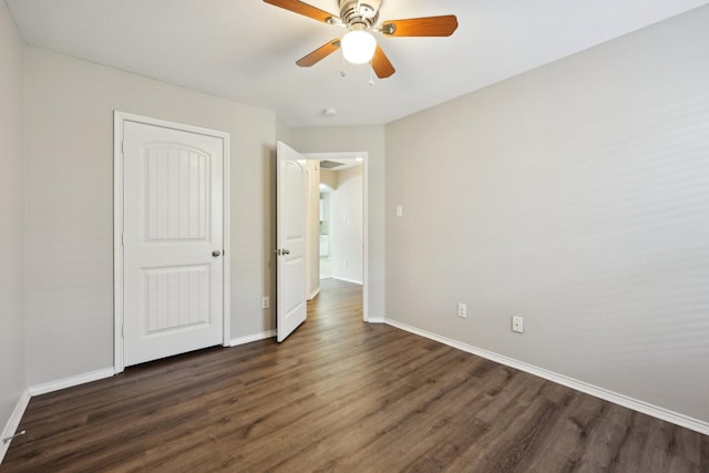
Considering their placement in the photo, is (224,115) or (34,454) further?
(224,115)

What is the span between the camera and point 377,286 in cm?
356

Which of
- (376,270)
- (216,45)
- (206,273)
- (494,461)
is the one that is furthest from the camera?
(376,270)

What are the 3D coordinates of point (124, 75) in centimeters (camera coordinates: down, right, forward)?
(-125, -179, 231)

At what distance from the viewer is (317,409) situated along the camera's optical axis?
1.86 meters

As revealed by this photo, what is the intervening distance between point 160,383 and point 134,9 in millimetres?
2413

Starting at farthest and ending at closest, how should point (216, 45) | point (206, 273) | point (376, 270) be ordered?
point (376, 270) > point (206, 273) > point (216, 45)

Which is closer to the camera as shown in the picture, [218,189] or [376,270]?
[218,189]

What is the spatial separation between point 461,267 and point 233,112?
104 inches

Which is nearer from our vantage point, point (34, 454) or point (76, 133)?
point (34, 454)

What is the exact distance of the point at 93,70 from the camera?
219 centimetres

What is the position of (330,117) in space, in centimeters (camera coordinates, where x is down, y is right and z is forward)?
(-131, -26, 328)

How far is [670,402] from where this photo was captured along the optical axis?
176cm

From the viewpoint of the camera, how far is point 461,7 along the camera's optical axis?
1.64m

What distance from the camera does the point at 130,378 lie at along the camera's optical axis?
2.24 metres

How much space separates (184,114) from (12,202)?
1316mm

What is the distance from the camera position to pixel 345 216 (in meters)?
6.46

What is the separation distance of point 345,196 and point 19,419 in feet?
17.6

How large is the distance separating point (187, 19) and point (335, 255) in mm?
5290

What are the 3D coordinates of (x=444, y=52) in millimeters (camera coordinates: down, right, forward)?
(-1277, 627, 2061)

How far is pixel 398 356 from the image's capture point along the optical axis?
8.67 feet

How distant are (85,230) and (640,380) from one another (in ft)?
12.7

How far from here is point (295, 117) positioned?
3291mm
